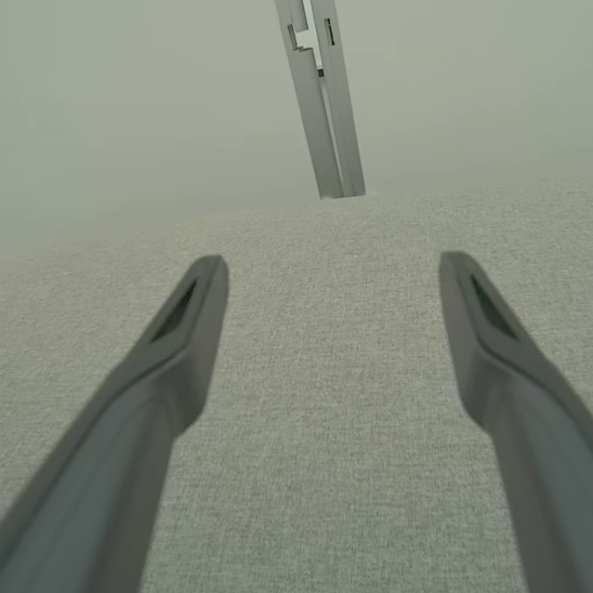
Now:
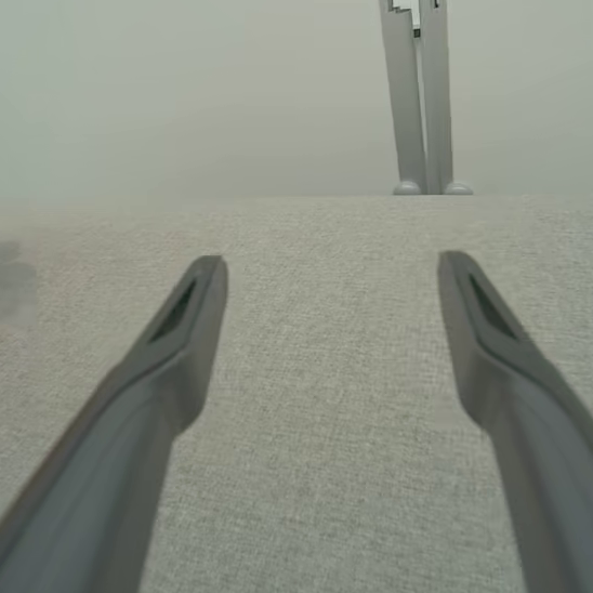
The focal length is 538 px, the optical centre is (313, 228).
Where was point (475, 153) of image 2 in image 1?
[381, 166]
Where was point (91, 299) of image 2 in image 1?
[56, 304]
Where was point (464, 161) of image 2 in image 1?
[373, 175]
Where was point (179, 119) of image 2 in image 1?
[111, 160]
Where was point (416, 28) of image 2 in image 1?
[319, 68]
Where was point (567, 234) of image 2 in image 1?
[442, 209]
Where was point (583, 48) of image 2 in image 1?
[456, 71]
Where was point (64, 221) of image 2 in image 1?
[17, 251]
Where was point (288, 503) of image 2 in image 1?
[240, 407]
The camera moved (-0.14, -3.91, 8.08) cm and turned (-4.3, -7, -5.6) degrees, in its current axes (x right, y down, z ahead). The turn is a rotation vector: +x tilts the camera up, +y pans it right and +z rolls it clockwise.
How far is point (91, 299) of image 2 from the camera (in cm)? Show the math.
Same point in image 1: (56, 304)
Lens distortion: small
Without the rotation = (56, 304) rotated by (4.3, 7, 5.6) degrees = (130, 240)
Shift in y = 240 - 299 = -59 px
Pixels from centre = 240 - 228 = 12 px
Depth = (focal length * move down - pixels from centre * move ahead) / shift = (538 * (-3.91) - 12 * 8.08) / (-59) = (-2103.58 - 96.96) / (-59) = -2200.54 / (-59) = 37.3 cm
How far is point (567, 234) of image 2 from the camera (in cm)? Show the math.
Same point in image 1: (442, 209)
Lens distortion: small
Without the rotation = (442, 209) rotated by (4.3, 7, 5.6) degrees = (518, 183)
Shift in y = 183 - 234 = -51 px
Pixels from centre = 183 - 228 = -45 px
Depth = (focal length * move down - pixels from centre * move ahead) / shift = (538 * (-3.91) - (-45) * 8.08) / (-51) = (-2103.58 - (-363.6)) / (-51) = -1739.98 / (-51) = 34.1 cm
